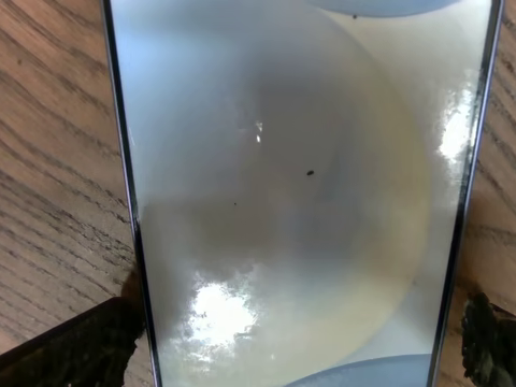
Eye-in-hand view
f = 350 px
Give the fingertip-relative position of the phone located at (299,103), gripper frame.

Left 0.0 cm, up 5.6 cm, forward 0.8 cm

